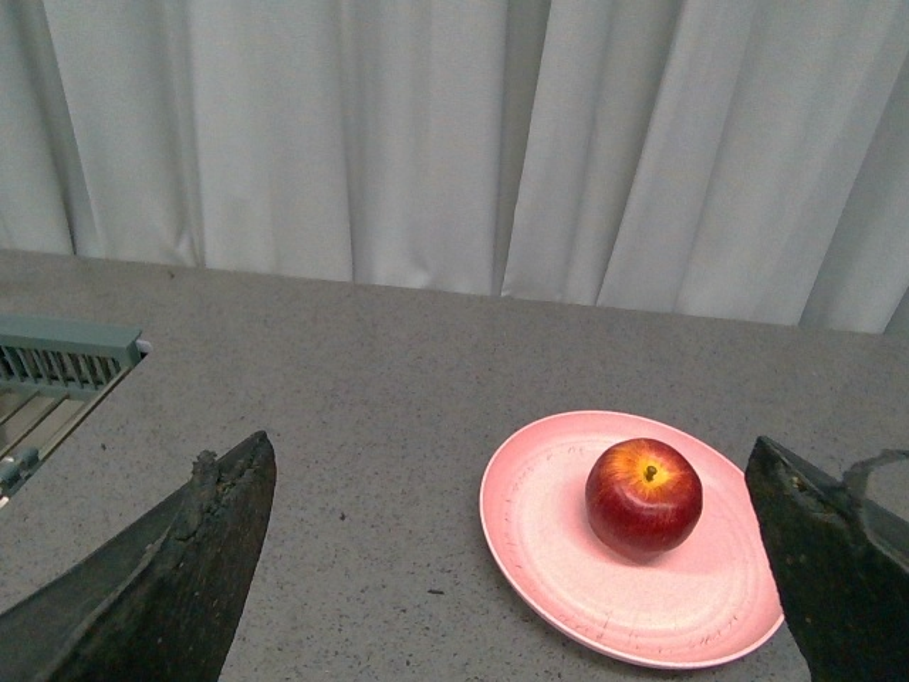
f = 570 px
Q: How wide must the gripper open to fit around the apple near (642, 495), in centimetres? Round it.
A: 8 cm
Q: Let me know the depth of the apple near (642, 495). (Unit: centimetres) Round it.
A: 38 cm
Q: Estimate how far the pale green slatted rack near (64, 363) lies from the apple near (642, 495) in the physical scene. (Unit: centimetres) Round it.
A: 62 cm
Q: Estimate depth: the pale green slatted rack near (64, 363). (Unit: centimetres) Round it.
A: 63 cm
